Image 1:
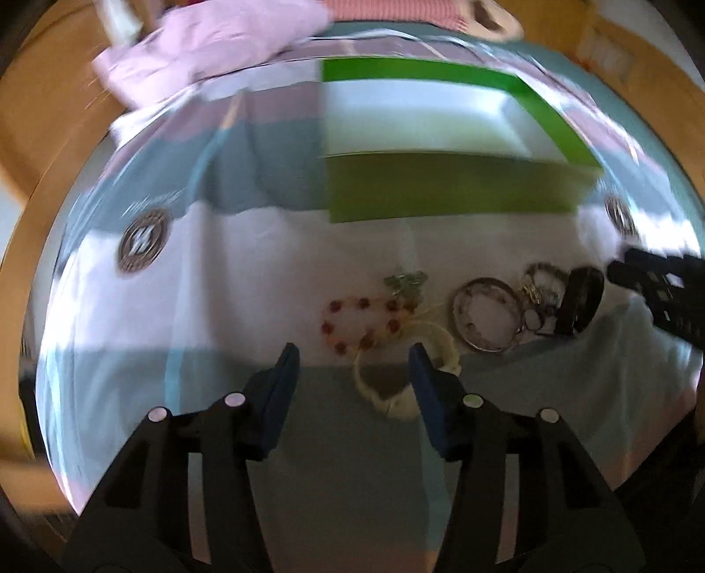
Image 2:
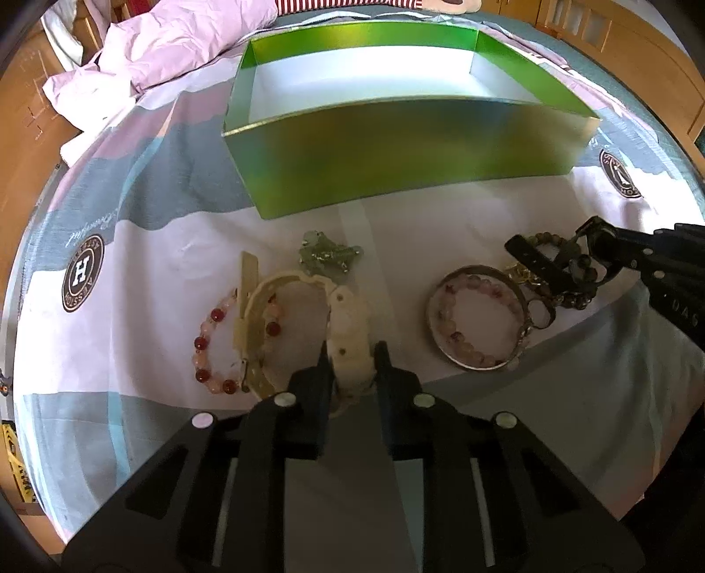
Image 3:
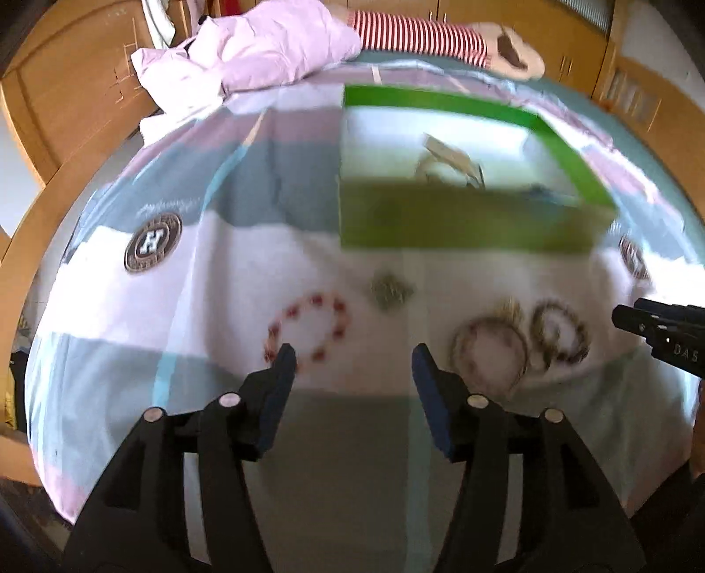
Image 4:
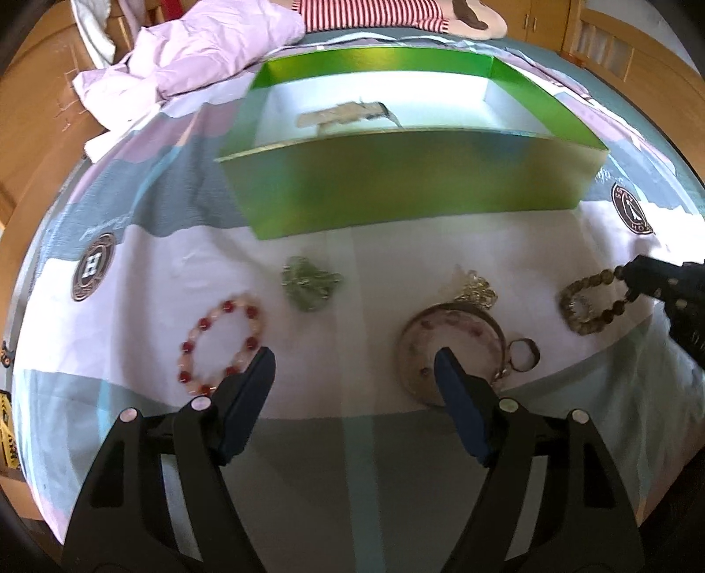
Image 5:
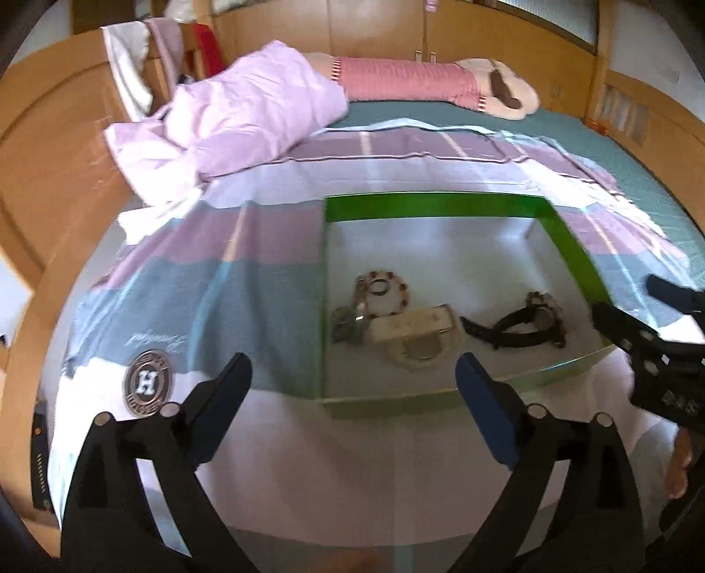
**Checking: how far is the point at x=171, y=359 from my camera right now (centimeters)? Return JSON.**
{"result_cm": 23.4}

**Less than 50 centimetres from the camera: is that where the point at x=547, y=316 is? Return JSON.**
{"result": true}

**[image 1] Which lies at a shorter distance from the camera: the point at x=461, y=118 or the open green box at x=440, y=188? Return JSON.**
{"result": "open green box at x=440, y=188"}

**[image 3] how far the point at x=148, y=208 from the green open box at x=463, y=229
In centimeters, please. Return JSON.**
{"result_cm": 34.1}

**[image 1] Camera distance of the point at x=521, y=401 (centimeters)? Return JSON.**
{"result_cm": 15.4}

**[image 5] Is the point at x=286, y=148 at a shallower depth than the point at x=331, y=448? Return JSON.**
{"result": false}

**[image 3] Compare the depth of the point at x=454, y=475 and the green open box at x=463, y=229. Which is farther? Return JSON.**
{"result": "green open box at x=463, y=229"}

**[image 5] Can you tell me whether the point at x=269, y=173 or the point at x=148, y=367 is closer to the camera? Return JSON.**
{"result": "point at x=148, y=367"}

